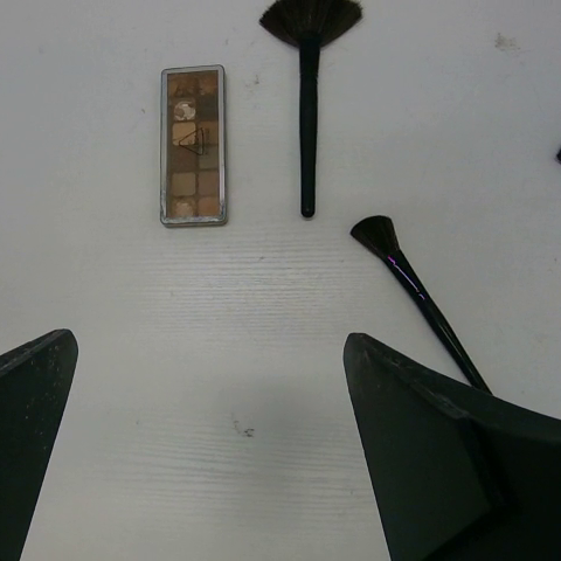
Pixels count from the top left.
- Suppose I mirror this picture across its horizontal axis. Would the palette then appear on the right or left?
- left
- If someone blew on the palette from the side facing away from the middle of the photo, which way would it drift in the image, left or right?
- right
